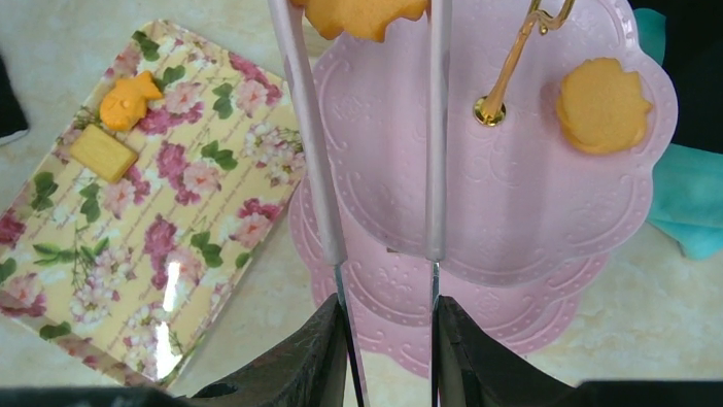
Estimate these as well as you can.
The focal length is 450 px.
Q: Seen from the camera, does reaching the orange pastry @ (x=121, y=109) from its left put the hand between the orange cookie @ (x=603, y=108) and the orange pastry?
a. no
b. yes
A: a
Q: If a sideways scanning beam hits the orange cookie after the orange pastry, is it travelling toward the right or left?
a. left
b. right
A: b
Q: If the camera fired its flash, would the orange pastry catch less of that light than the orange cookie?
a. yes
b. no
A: a
